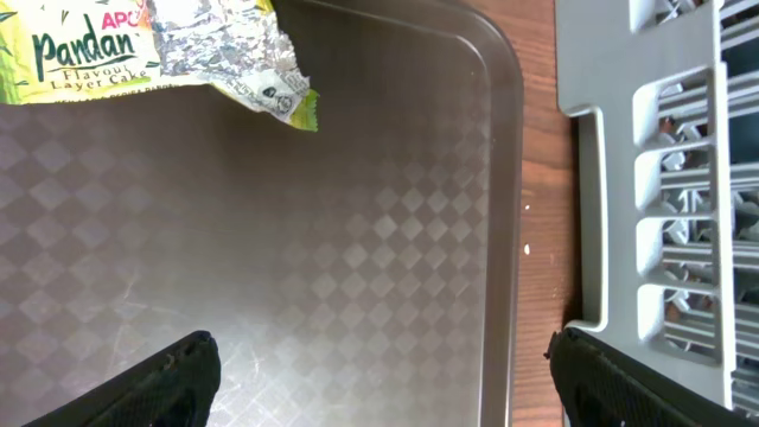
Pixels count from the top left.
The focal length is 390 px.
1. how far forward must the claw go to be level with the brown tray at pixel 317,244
120 mm
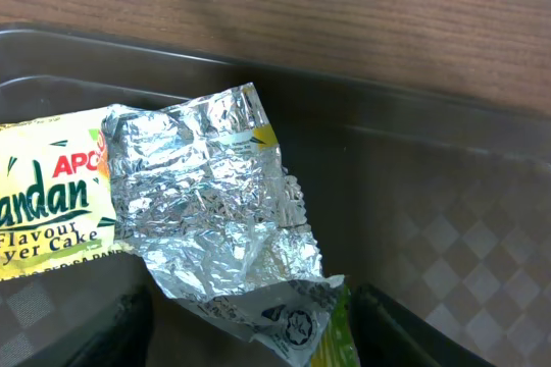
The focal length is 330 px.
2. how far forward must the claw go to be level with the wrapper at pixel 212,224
29 mm
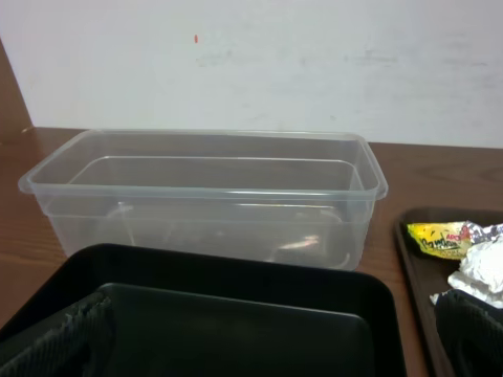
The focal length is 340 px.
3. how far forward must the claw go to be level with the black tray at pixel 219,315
139 mm
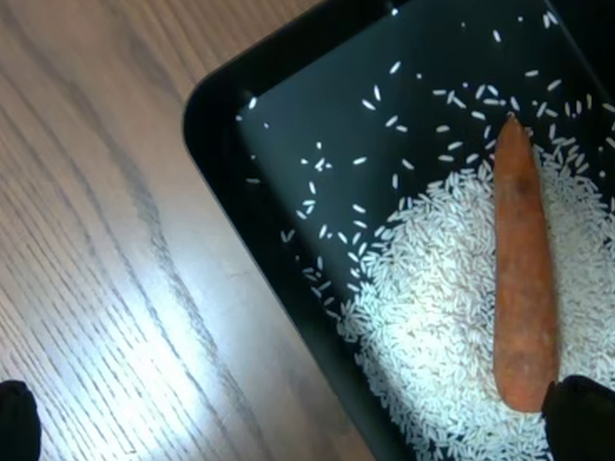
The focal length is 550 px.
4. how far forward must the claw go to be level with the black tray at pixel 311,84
191 mm
